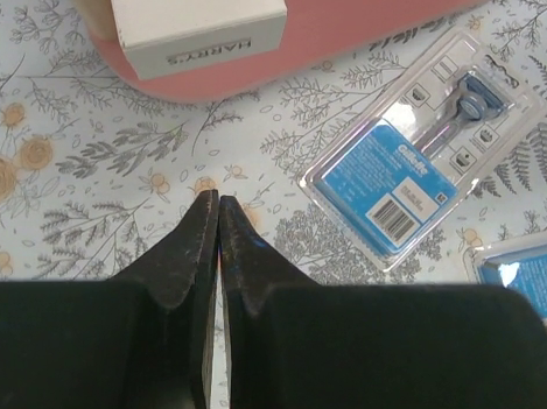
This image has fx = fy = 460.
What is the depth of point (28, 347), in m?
0.031
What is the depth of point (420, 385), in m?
0.029
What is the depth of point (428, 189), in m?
0.341
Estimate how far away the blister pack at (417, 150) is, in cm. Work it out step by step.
Real span ≈ 19.2 cm
Endpoints: (343, 226), (503, 64)
Span in the image = √((503 - 343)² + (226 - 64)²) = 228 px
Depth = focal length × real span / span in the image = 460 × 19.2 / 228 = 38.7 cm
